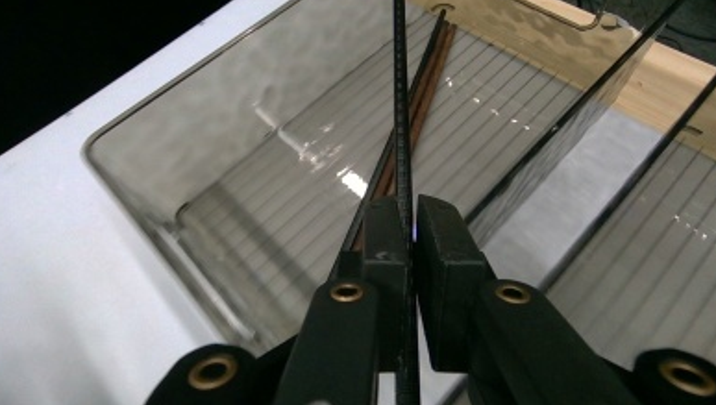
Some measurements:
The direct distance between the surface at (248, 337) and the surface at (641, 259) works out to twenty-one centimetres.
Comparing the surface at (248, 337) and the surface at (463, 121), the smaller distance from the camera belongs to the surface at (248, 337).
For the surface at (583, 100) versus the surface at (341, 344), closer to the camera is the surface at (341, 344).
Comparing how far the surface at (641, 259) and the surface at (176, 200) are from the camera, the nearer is the surface at (641, 259).
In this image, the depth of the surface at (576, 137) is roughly twenty-two centimetres.
